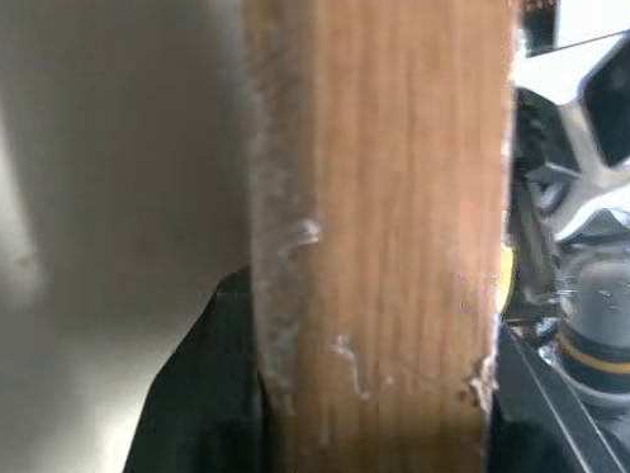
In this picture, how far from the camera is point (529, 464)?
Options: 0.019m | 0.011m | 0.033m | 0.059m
0.059m
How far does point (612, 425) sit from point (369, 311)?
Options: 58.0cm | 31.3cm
31.3cm
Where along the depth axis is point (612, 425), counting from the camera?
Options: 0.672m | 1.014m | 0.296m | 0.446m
0.296m
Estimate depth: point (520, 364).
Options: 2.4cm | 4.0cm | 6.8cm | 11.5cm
6.8cm
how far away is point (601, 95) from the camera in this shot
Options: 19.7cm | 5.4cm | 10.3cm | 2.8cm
19.7cm
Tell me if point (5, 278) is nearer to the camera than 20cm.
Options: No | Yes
Yes
